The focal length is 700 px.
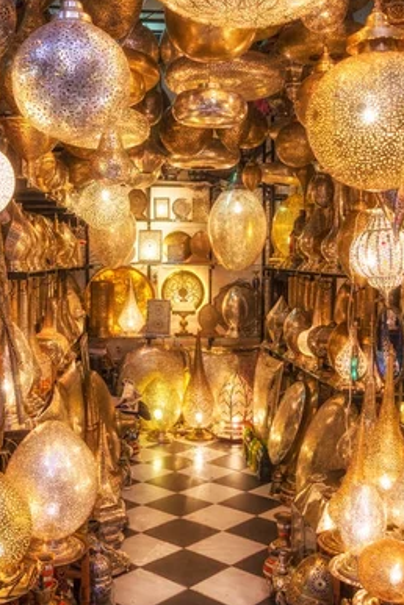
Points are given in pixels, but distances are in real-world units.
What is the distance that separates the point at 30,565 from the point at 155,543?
5.61ft

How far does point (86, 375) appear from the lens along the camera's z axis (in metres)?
3.90

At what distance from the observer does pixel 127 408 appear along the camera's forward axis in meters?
4.86

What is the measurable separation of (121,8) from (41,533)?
1.55 metres

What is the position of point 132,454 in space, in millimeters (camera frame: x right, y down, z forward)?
(-505, 1096, 5192)

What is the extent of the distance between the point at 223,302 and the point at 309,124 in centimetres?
467

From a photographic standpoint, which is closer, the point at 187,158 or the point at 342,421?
the point at 187,158

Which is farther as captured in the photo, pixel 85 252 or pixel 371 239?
pixel 85 252

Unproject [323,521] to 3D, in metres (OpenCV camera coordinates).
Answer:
(0.45, 0.82, 2.70)

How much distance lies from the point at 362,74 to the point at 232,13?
12.3 inches

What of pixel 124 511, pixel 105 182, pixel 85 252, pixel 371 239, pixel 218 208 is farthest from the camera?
pixel 85 252

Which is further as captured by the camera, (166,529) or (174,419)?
(174,419)

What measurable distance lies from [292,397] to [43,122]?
10.3 feet

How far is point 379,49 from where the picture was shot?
138 centimetres

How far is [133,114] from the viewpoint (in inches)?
91.3

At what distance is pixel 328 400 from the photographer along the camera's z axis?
3.67 m

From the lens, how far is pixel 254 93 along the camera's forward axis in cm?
200

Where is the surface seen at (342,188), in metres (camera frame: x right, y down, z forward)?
(0.65, -0.53, 3.21)

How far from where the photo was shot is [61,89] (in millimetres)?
1271

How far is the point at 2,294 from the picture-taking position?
6.86ft

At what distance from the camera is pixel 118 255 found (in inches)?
130

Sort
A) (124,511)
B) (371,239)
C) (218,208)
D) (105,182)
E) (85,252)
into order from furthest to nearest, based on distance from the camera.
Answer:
1. (85,252)
2. (124,511)
3. (218,208)
4. (105,182)
5. (371,239)

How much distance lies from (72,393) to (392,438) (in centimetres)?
179
